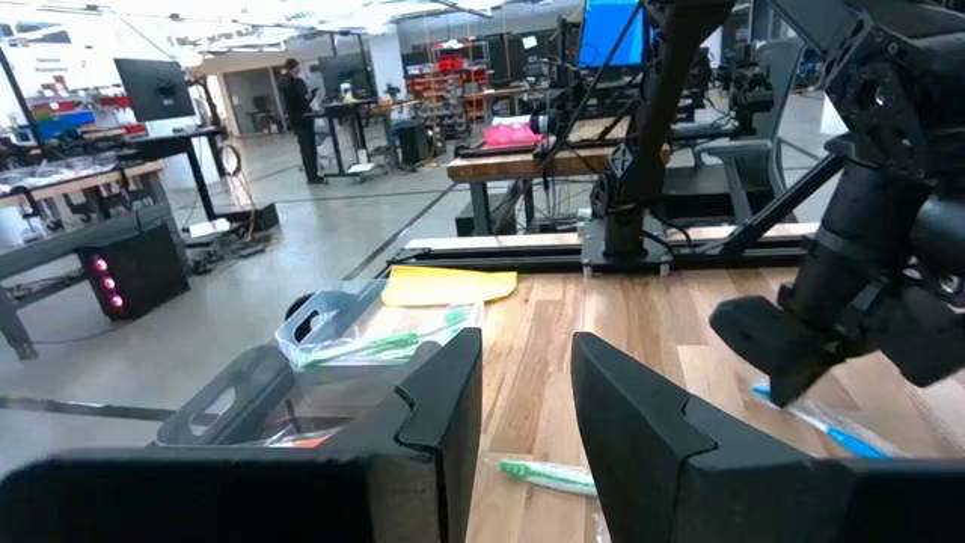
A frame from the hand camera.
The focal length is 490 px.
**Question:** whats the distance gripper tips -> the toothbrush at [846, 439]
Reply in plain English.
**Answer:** About 16.0 inches.

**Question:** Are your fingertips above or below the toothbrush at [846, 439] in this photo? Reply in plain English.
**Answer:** In the photo, the fingertips are above the toothbrush at [846, 439].

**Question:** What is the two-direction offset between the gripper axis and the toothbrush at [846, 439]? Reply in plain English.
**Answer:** It's 10.9 inches right and 7.8 inches down in the gripper's frame.

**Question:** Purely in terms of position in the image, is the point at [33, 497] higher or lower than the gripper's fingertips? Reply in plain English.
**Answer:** The point at [33, 497] is lower in the image.

